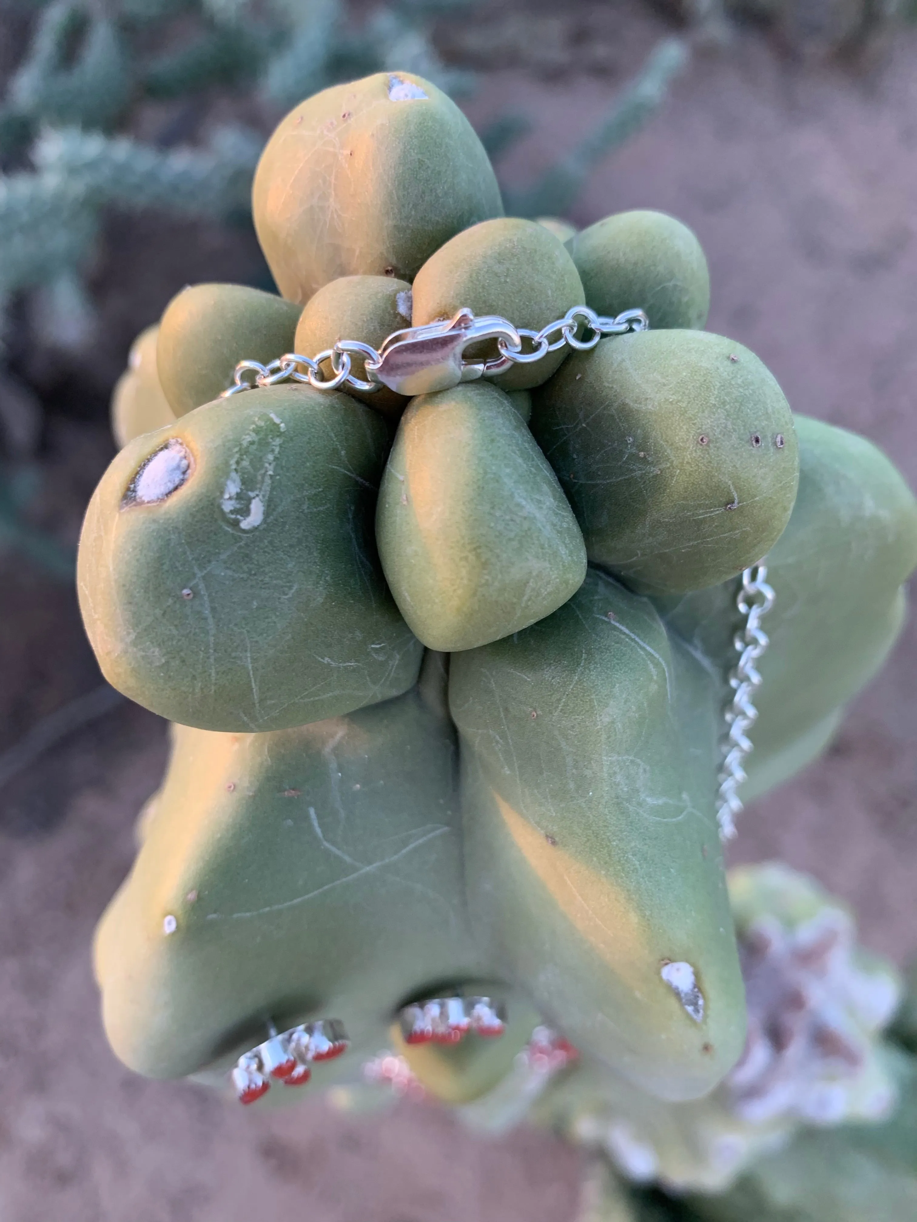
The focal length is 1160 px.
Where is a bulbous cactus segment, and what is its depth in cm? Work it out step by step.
Position in the image: (604, 837)
Edge pixels: (556, 614), (659, 1094)
Apparent span = √((659 − 556)² + (1094 − 614)²) = 491 px
Physical span ≈ 4.4 cm
Depth = focal length × physical span ÷ apparent span = 1160 × 4.4 ÷ 491 = 10.4 cm
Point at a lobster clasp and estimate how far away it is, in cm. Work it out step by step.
Position in the image: (439, 355)
Edge pixels: (367, 374), (517, 331)
Apparent span = √((517 − 367)² + (374 − 331)²) = 156 px
Physical span ≈ 1.2 cm
Depth = focal length × physical span ÷ apparent span = 1160 × 1.2 ÷ 156 = 8.9 cm
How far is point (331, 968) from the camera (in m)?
0.113
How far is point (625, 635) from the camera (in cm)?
10.3
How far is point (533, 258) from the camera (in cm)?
9.5
